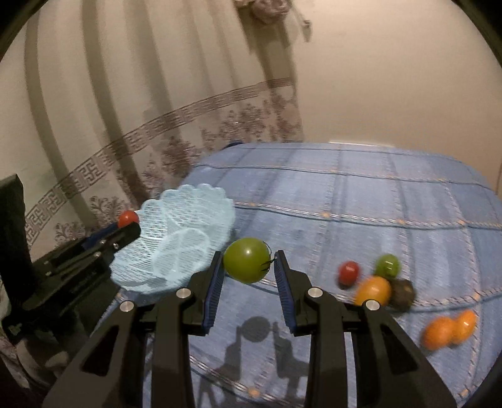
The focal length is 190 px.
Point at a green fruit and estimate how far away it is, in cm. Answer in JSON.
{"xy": [246, 260], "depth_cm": 10.6}
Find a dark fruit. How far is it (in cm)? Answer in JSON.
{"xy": [403, 295], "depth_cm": 13.5}
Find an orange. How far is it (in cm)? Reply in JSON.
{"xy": [375, 288], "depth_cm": 14.9}
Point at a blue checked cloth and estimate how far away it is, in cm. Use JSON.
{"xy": [328, 204], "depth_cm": 30.1}
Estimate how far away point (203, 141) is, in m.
0.57
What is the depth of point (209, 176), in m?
0.47
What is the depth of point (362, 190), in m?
0.30
